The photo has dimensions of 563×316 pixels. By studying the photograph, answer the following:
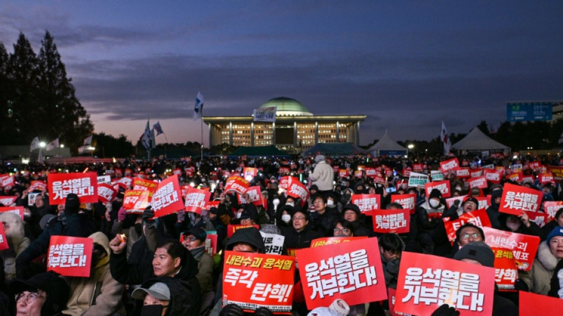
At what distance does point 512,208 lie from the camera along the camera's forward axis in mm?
5934

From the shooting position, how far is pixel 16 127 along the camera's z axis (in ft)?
138

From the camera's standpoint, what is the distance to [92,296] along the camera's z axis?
4.08 meters

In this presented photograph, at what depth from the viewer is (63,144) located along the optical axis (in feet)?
144

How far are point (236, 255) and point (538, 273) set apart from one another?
115 inches

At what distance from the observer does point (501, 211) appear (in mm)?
5910

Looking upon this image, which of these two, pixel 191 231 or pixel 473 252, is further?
pixel 191 231

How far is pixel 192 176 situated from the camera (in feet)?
56.2

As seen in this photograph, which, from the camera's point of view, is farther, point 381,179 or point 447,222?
point 381,179

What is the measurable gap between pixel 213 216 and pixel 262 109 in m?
27.4

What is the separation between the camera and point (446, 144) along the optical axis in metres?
23.4

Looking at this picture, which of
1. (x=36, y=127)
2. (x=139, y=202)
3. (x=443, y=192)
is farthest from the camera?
(x=36, y=127)

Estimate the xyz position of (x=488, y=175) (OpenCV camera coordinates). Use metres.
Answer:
(5.29, 0.45, 11.98)

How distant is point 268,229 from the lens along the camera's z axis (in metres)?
4.98

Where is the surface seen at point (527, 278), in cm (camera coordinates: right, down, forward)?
(230, 112, 437)

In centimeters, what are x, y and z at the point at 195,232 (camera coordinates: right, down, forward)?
(-83, 72, 455)

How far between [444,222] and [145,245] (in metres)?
3.64

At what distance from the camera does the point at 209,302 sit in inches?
163

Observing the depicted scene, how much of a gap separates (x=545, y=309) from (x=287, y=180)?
7.80m

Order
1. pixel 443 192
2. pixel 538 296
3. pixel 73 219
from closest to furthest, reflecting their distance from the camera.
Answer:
pixel 538 296
pixel 73 219
pixel 443 192

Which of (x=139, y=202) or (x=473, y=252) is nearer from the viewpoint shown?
(x=473, y=252)

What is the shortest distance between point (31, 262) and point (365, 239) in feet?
10.6

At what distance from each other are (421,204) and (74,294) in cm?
566
